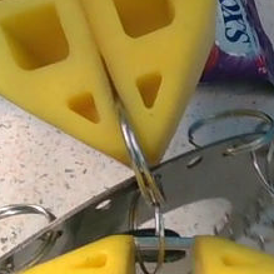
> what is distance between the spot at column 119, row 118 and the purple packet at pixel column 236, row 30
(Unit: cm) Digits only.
30.6
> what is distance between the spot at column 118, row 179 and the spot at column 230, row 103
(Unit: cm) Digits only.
10.8
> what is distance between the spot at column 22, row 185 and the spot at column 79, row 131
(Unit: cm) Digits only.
23.4
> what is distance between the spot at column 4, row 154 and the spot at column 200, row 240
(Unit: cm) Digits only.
25.7
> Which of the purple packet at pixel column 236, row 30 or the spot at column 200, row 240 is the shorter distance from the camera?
spot at column 200, row 240
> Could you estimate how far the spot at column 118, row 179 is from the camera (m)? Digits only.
0.323
